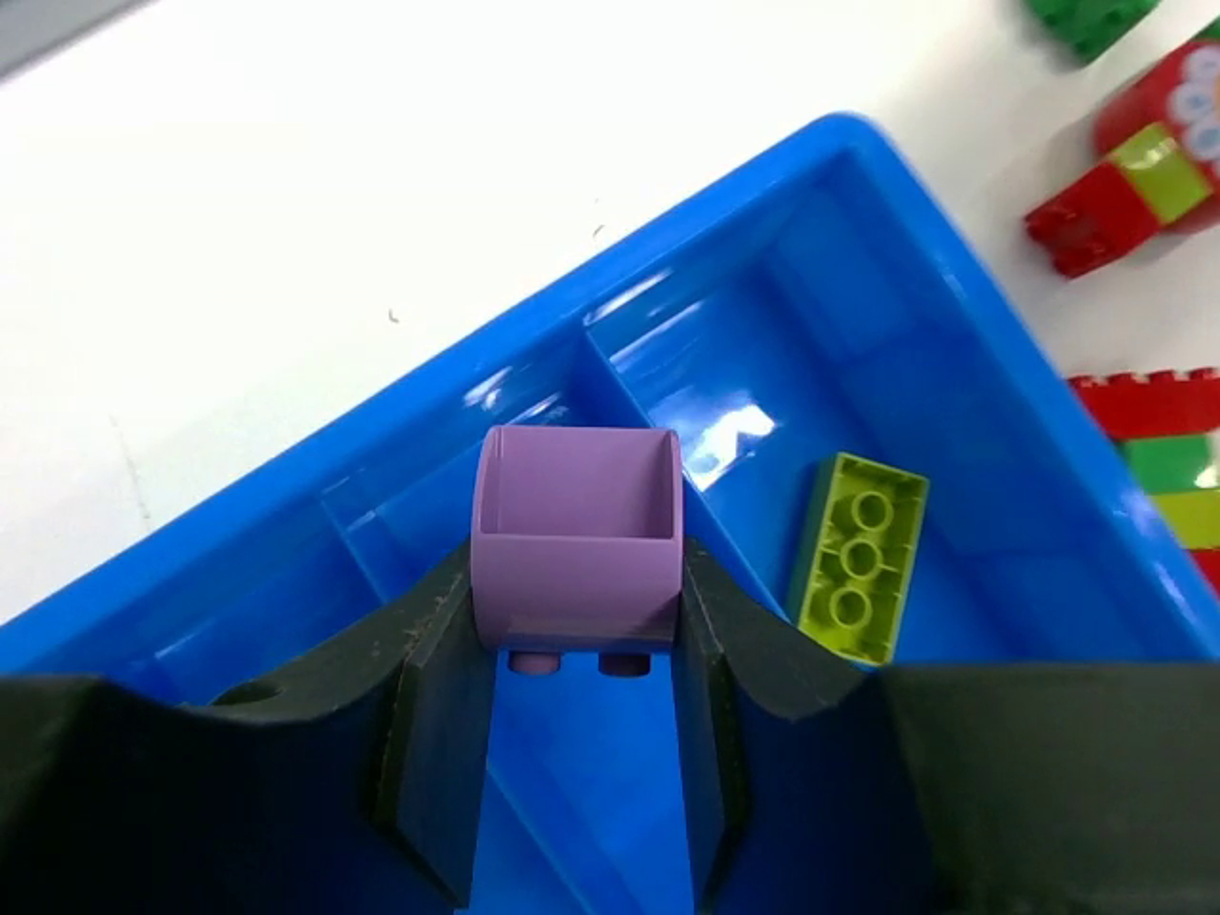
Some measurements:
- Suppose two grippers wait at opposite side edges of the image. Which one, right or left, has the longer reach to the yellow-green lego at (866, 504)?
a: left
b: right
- a
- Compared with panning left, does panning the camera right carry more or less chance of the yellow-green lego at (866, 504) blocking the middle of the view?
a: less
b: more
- b
